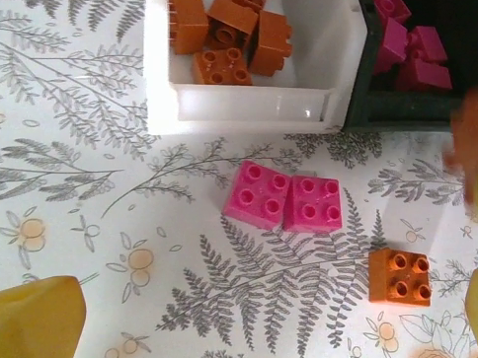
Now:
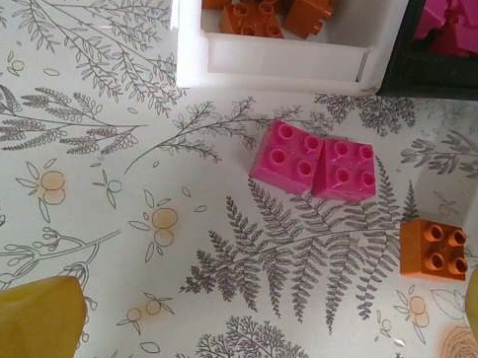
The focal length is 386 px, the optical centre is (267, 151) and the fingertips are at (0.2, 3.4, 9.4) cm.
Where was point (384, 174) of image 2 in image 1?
[352, 204]
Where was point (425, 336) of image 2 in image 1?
out of view
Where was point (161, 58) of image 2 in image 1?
[136, 104]
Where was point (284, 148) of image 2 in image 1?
[253, 188]
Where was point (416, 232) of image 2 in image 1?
[382, 261]
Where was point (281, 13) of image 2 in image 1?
[249, 56]
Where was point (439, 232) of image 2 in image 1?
[403, 260]
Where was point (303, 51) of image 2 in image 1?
[267, 97]
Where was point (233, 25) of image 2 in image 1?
[202, 71]
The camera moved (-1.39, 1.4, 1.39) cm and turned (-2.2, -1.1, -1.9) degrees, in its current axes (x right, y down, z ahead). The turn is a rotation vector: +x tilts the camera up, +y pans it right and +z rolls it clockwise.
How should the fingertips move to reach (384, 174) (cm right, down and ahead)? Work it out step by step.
Match in image 1: (352, 204)
Lens distortion: small
Without the rotation = (352, 204) rotated by (2.2, 1.1, 1.9) degrees = (358, 192)
Shift in x = 358 - 384 = -26 px
Pixels from centre = 358 - 267 = 91 px
Depth = (focal length · move right - pixels from centre · move ahead) / shift = (386 · (-1.39) - 91 · 1.39) / (-26) = (-536.54 - 126.49) / (-26) = -663.03 / (-26) = 25.5 cm
Right of the camera = (x - centre x) · depth / focal length = (384 - 267) · 25.5 / 386 = 7.7 cm
Down from the camera = (y - centre y) · depth / focal length = (174 - 151) · 25.5 / 386 = 1.5 cm
From the fingertips = (right, down, depth) - fingertips = (7.7, 1.5, 25.5) - (0.2, 3.4, 9.4) = (7.5, -1.9, 16.1) cm
Would the fingertips close on that exact spot? no
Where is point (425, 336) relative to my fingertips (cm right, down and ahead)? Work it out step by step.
Match in image 1: out of view, so can't triangulate
Depth by eye ≈ 22.1 cm
Right of the camera ≈ 9.2 cm
Down from the camera ≈ 10.8 cm
From the fingertips = (right, down, depth) - fingertips = (9.2, 10.8, 22.1) - (0.2, 3.4, 9.4) = (9.0, 7.4, 12.7) cm
Would the fingertips close on that exact spot? no
